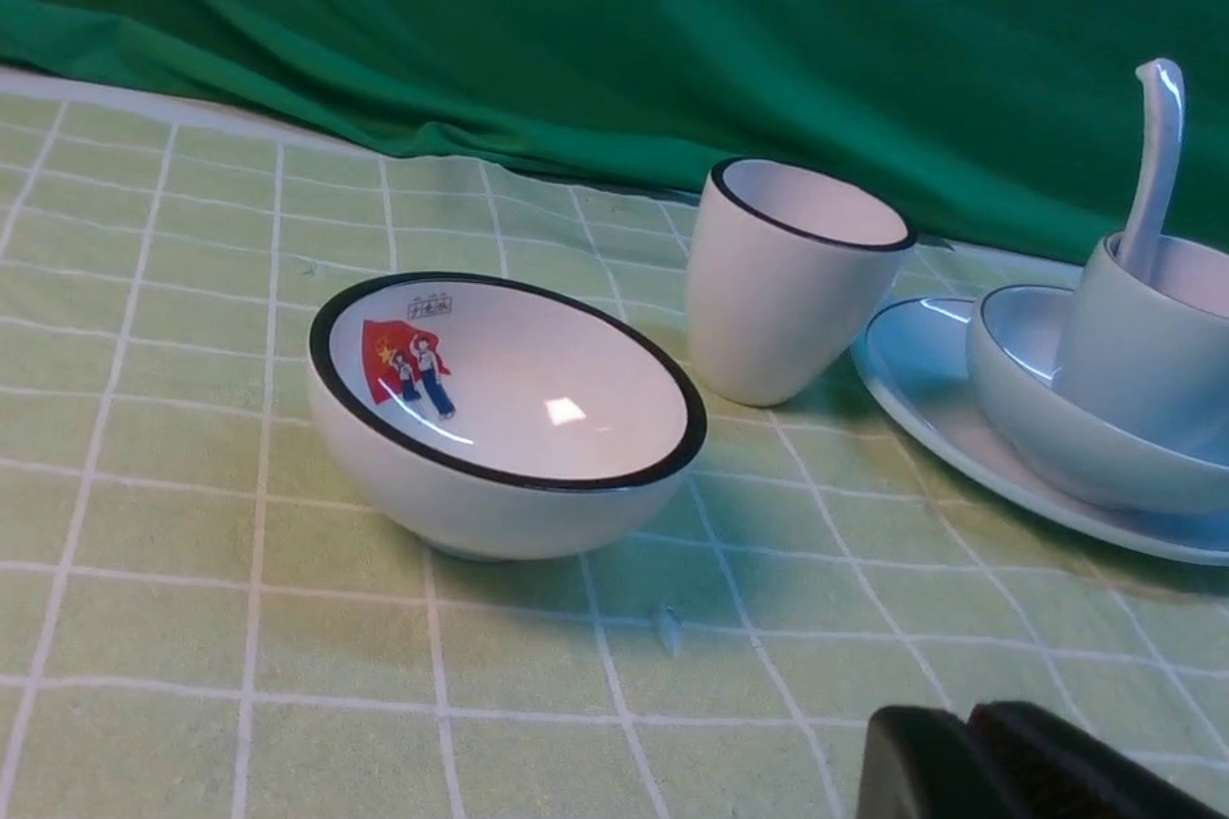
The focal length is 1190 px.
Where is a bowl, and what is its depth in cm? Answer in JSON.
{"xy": [508, 414], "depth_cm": 38.5}
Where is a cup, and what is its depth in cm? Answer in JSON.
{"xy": [802, 242], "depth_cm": 40.8}
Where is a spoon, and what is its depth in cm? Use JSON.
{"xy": [1162, 74], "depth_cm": 42.8}
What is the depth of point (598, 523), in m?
0.307
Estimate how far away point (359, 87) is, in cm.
59.4
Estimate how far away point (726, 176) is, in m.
0.447
